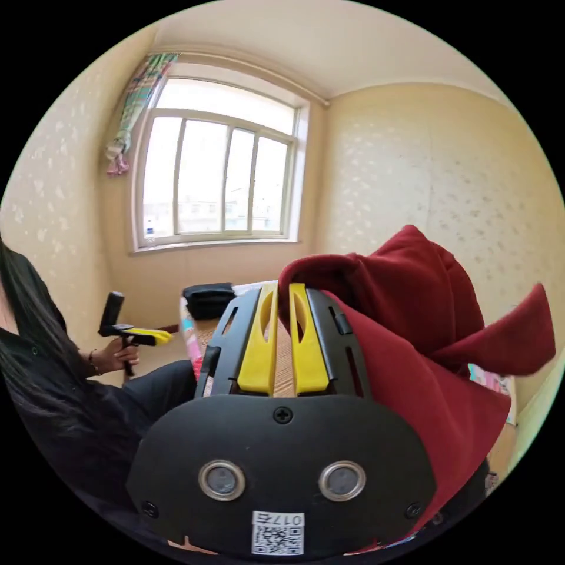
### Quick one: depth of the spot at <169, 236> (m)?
The distance between the lens and the spot at <169, 236> is 1.19 metres.

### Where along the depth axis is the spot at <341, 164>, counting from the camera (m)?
From the look of it, the spot at <341, 164> is 1.36 metres from the camera.

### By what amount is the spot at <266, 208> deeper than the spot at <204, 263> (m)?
The difference in camera distance, the spot at <266, 208> minus the spot at <204, 263>, is 0.31 metres.

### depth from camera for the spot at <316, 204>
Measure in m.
From the viewpoint of this photo, the spot at <316, 204> is 1.71 metres away.

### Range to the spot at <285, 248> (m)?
In this image, the depth of the spot at <285, 248> is roughly 1.69 metres.

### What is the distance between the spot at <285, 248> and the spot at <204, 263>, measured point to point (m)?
Measured in 3D, the distance from the spot at <285, 248> to the spot at <204, 263> is 0.82 metres.

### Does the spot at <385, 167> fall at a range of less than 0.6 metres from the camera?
no

